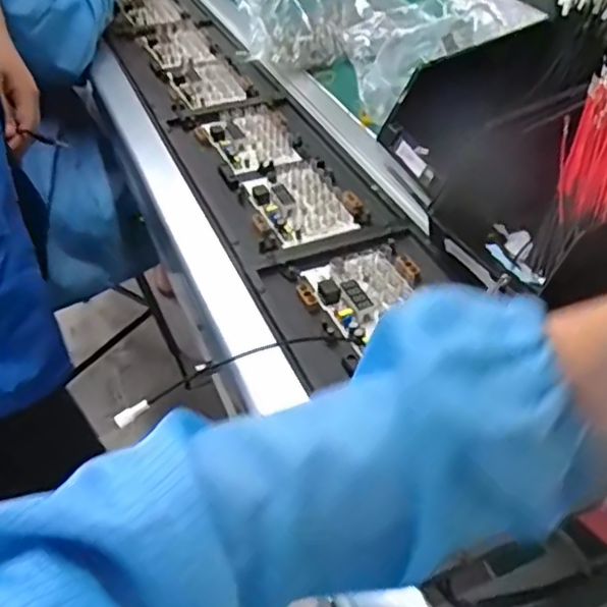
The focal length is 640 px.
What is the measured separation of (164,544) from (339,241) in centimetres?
48.2

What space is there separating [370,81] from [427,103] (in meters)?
0.180

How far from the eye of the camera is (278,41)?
3.299 ft

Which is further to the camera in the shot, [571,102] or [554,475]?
[571,102]

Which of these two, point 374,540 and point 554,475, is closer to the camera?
point 554,475

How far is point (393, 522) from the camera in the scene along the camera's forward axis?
0.242 m

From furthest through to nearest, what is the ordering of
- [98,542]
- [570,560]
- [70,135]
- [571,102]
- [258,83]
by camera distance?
[70,135], [258,83], [570,560], [571,102], [98,542]

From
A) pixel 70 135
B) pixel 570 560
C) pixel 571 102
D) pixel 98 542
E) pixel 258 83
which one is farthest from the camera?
pixel 70 135

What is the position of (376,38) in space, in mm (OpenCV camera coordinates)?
(111, -404, 981)

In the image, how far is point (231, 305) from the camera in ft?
4.591

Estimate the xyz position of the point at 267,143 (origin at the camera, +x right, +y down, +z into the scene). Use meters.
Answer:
(-0.047, -0.209, 0.840)

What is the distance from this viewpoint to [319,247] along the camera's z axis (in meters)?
0.682

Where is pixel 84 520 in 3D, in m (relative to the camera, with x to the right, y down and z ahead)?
(-0.082, 0.081, 0.240)

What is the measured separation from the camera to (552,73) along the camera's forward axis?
730 millimetres

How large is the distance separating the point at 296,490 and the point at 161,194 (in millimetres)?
1135

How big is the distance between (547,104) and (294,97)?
0.437 meters

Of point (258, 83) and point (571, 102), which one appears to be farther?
point (258, 83)

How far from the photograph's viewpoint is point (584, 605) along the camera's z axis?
0.978m

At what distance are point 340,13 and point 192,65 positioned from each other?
0.252 m

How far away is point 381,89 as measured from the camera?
0.891 metres

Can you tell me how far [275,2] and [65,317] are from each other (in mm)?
1011

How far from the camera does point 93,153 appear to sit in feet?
3.600

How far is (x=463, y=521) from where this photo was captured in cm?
23.6
